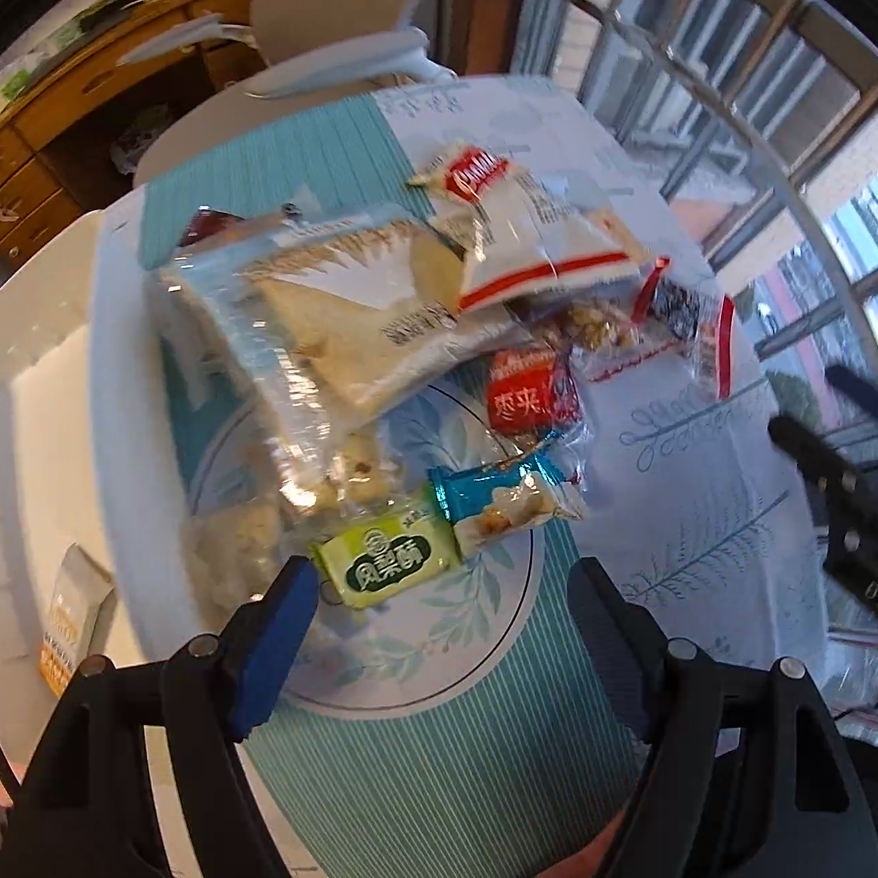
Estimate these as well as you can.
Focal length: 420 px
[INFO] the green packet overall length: 0.065 metres.
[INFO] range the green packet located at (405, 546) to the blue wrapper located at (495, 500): 0.049 metres.
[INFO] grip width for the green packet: 0.038 metres.
